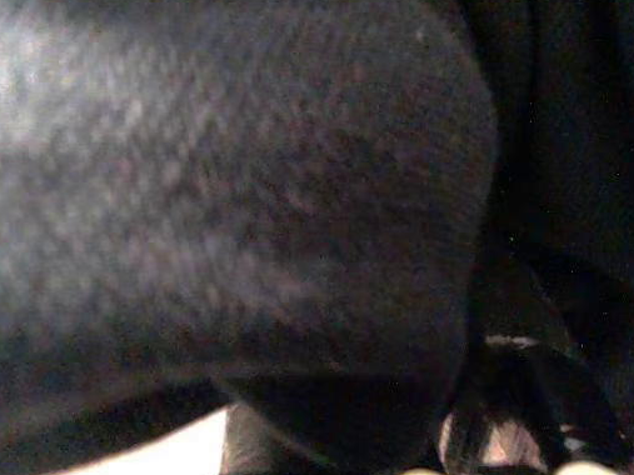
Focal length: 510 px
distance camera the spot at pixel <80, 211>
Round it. 6cm
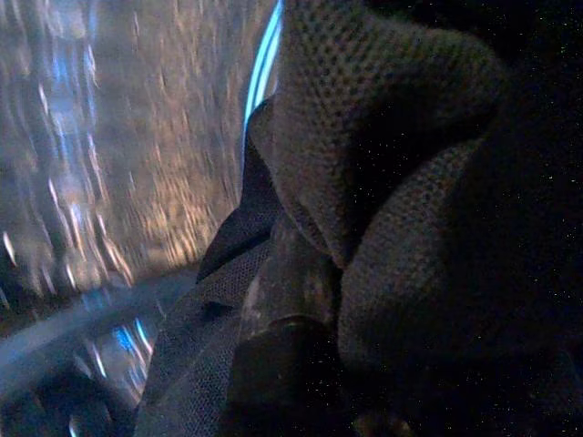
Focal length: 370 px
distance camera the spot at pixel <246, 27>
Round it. 40cm
